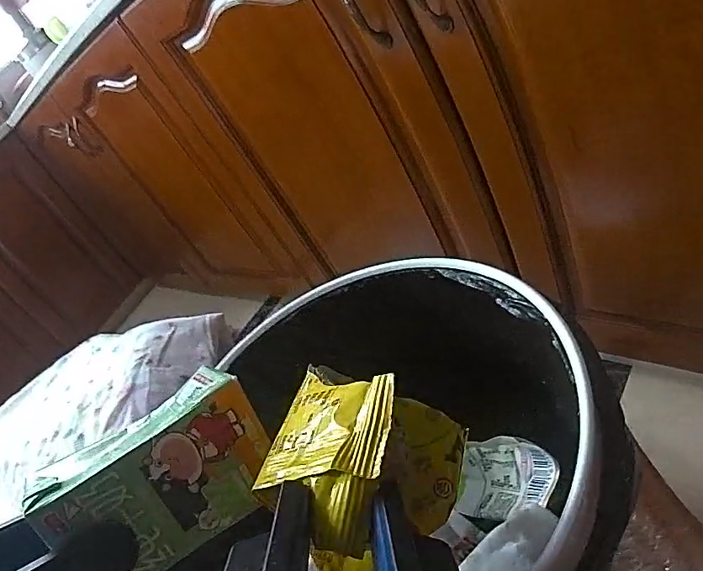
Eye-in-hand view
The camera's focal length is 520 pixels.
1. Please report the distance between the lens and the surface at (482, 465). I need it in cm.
About 23.7 centimeters.
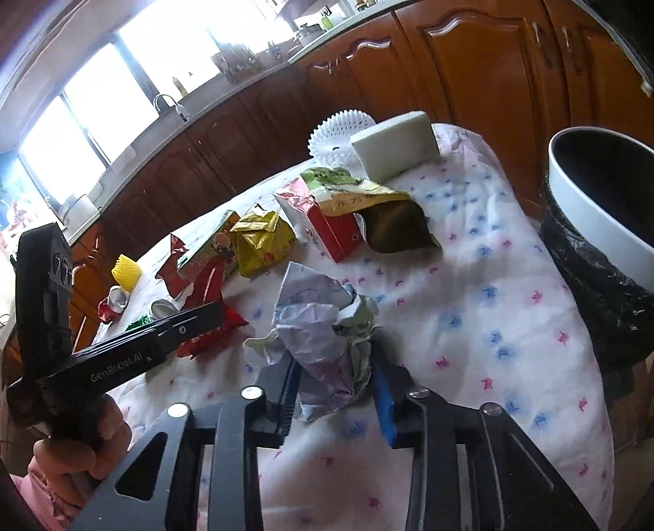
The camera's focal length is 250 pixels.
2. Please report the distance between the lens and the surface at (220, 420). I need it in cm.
About 6.2 centimeters.
